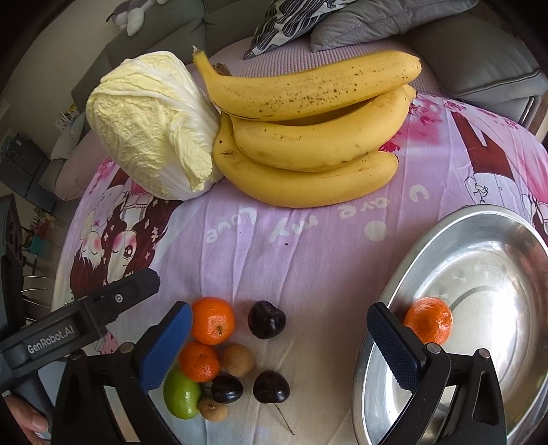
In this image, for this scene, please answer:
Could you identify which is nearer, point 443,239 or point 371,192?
point 443,239

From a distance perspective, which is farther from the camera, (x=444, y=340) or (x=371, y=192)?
(x=371, y=192)

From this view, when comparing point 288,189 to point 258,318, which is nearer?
point 258,318

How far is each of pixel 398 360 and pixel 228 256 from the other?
16.1 centimetres

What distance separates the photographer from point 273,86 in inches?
4.69

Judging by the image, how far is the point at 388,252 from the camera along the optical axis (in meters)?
0.15

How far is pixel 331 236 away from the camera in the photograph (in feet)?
0.56

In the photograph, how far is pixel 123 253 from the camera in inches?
9.64

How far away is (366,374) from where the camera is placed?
102 millimetres

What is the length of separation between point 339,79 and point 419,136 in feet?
0.46

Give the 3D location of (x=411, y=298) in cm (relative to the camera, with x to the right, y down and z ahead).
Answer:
(9.7, 4.1, 12.7)

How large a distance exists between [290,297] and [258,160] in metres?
0.11

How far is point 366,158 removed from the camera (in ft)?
0.53

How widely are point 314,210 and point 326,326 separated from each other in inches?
3.98

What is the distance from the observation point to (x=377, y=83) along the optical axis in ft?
0.36

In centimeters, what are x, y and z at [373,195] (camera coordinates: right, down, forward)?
(8.7, -4.2, 17.4)

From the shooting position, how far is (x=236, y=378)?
0.15 metres
